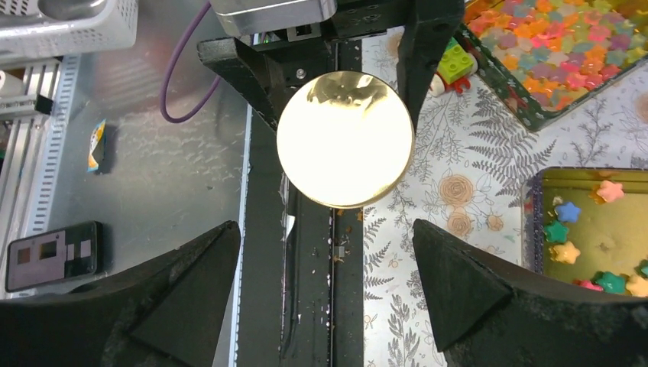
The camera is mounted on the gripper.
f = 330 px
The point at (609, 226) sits 355 mm from the camera.
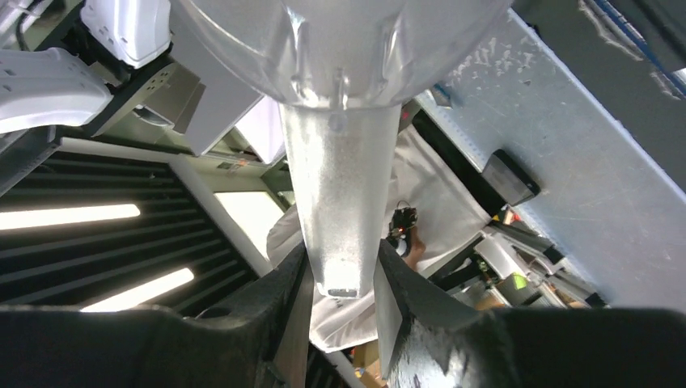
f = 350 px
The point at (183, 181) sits 4301 mm from the camera.
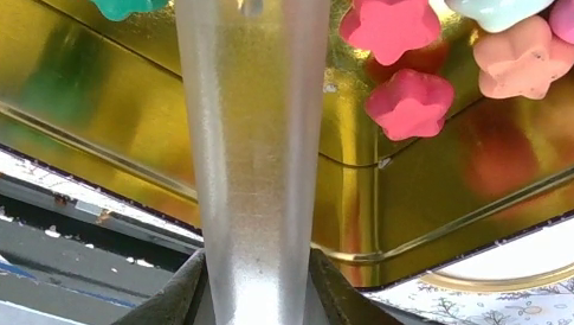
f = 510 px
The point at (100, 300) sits 317 mm from the camera.
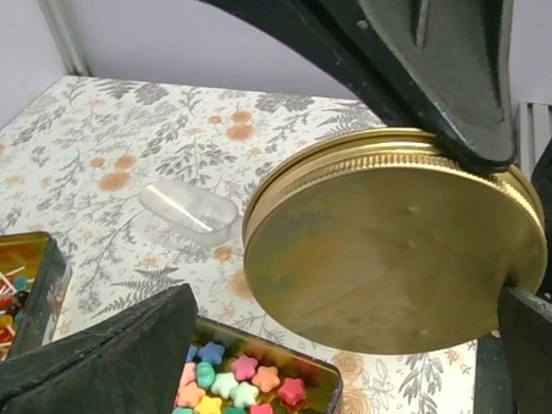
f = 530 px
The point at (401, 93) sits 119 mm from the camera.
